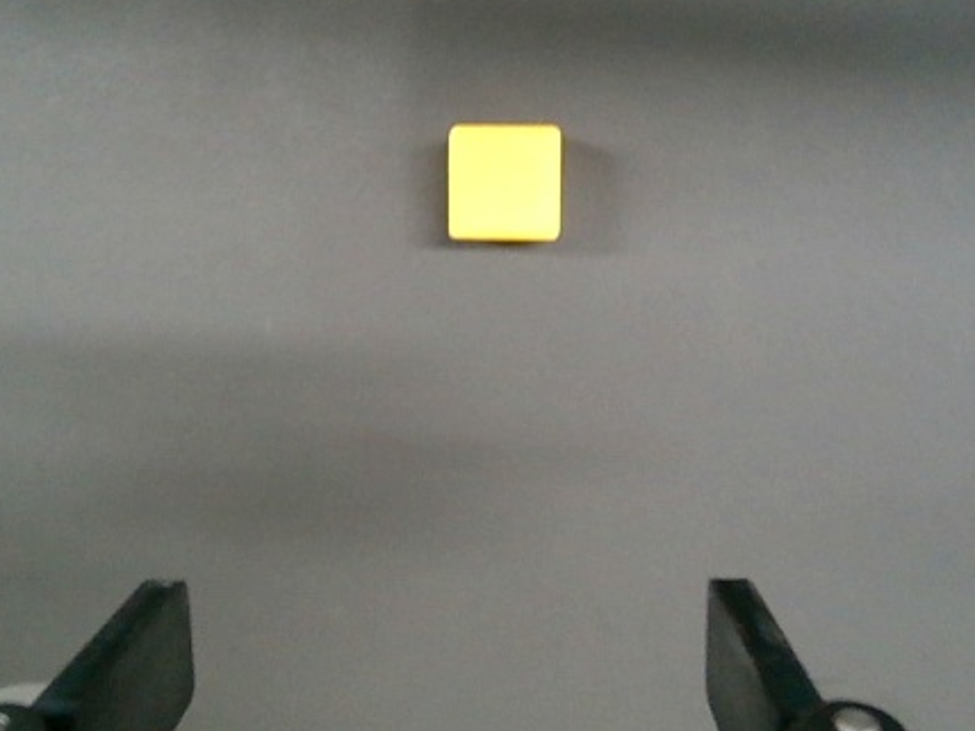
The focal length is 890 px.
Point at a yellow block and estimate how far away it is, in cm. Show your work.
Pixel: (506, 169)
Edge pixels: (505, 124), (505, 240)
Apparent size = 240 - 124 = 116 px
True size: about 5.2 cm
Depth = focal length * true size / apparent size = 890 * 5.2 / 116 = 39.9 cm
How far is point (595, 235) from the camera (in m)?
0.443
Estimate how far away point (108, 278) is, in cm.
45.4
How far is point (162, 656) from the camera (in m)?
0.141
